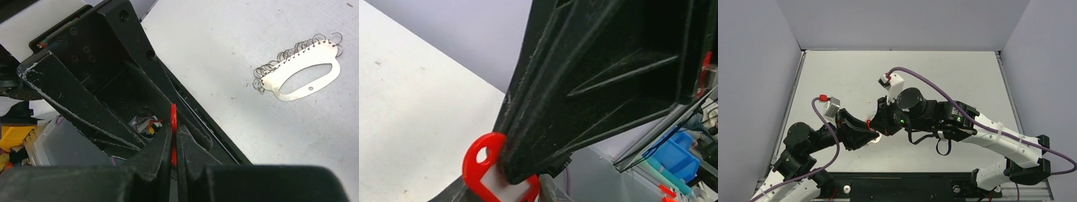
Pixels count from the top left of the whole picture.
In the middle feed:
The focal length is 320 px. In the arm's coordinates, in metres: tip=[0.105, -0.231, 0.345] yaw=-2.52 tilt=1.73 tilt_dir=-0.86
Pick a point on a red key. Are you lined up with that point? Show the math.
Red key: at (495, 180)
Where the gripper would land, going straight down: (506, 178)
Error right in the image ~ -0.015 m
Error up in the image ~ -0.024 m
Image right, in the arm's axes = (cos(yaw), sin(yaw)) = (cos(-2.52), sin(-2.52)) = (-0.813, -0.582)
Image up, in the arm's axes = (-sin(yaw), cos(yaw)) = (0.582, -0.813)
Move = error right * image right + error up * image up = -0.015 * (-0.813, -0.582) + (-0.024) * (0.582, -0.813) = (-0.002, 0.028) m
Goal = tip + move = (0.105, -0.231) + (-0.002, 0.028) = (0.103, -0.203) m
Distance to move = sqrt((-0.002)**2 + 0.028**2) = 0.028 m
Lined up (within 0.02 m)? 0.028 >= 0.02, so no
